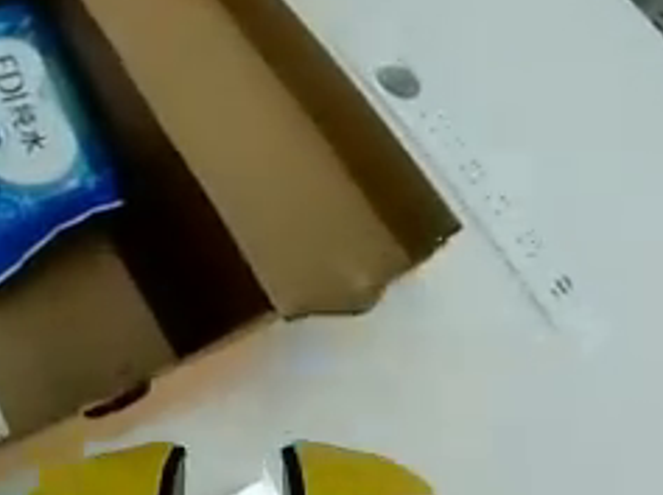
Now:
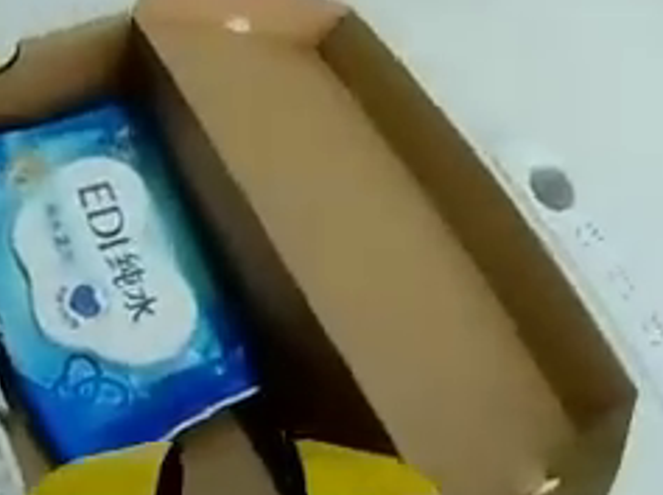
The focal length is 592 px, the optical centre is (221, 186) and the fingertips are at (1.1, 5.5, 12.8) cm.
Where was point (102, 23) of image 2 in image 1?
out of view
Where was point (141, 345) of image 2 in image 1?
[32, 170]
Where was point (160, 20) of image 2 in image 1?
out of view
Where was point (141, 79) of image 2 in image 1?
out of view
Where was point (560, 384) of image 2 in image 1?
[391, 220]
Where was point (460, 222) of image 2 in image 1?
[307, 98]
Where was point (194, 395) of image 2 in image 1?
[72, 206]
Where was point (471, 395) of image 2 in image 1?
[312, 223]
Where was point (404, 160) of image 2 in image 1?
[261, 51]
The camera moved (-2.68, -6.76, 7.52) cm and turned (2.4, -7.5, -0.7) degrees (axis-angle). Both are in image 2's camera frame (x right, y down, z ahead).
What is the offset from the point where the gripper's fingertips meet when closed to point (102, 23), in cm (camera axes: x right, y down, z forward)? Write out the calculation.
In image 1: out of view, so can't triangulate
Estimated depth ≈ 28.9 cm
Right of the camera ≈ -6.1 cm
Down from the camera ≈ -8.3 cm
Offset = (right, down, depth) - fingertips = (-6.1, -8.3, 28.9) - (1.1, 5.5, 12.8) = (-7.2, -13.8, 16.1) cm
Would the fingertips close on that exact spot? no
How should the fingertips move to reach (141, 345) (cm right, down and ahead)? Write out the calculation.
In image 1: (32, 170)
Lens distortion: small
With the camera's turn undone = (32, 170) rotated by (-2.4, 7.5, 0.7) degrees = (115, 193)
Disparity in y = 193 - 345 = -152 px
Pixels from centre = 193 - 186 = 7 px
Depth = (focal length × move down - pixels from centre × move ahead) / disparity = (592 × (-6.76) - 7 × 7.52) / (-152) = (-4001.92 - 52.64) / (-152) = -4054.56 / (-152) = 26.7 cm
Right of the camera ≈ -3.7 cm
Down from the camera ≈ 7.4 cm
Offset = (right, down, depth) - fingertips = (-3.7, 7.4, 26.7) - (1.1, 5.5, 12.8) = (-4.8, 1.9, 13.9) cm
Would the fingertips close on that exact spot? no
